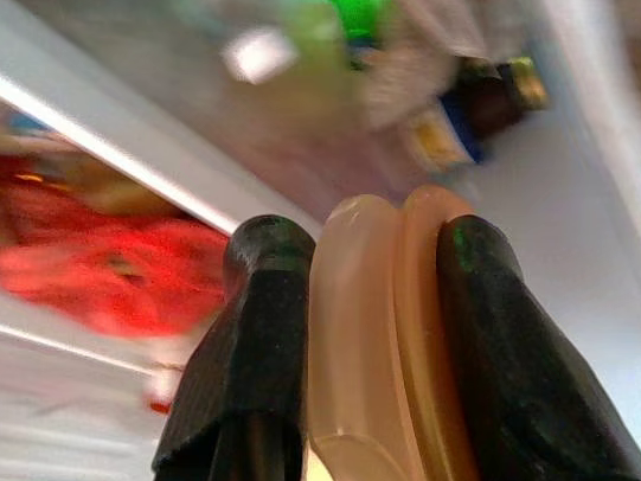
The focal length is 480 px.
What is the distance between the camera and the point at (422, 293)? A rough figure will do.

79 mm

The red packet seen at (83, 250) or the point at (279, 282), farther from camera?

The red packet seen at (83, 250)

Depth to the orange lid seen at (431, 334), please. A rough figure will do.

73 mm

